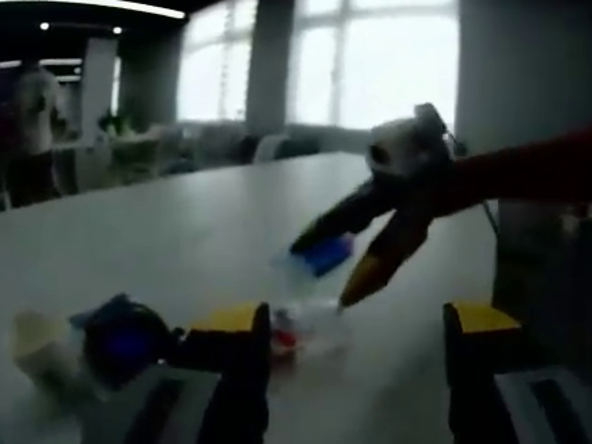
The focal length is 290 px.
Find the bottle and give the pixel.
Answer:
(302,327)

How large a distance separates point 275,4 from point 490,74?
98.60 inches

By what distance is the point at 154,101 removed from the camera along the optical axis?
477.5 centimetres

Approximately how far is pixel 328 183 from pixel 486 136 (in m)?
1.603

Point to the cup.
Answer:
(39,345)

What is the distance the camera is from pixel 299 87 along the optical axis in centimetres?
284.3

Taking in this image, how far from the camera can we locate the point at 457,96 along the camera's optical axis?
1933 mm

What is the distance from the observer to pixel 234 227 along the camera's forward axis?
0.683 meters

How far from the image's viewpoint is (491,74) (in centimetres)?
169.3

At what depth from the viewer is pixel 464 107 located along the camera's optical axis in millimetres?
1926

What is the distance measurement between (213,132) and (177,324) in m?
2.576

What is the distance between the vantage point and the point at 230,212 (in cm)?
78.5

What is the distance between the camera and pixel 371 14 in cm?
215.9

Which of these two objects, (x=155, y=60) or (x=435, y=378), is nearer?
(x=435, y=378)

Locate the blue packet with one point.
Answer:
(322,255)

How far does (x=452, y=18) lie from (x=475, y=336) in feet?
8.732

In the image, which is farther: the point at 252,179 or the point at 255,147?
the point at 255,147

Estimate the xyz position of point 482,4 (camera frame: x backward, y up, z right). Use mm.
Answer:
(-1529, 1750, 1439)

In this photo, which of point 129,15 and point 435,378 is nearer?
point 435,378

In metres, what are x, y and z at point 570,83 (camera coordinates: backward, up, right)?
(-1.283, 0.991, 2.024)
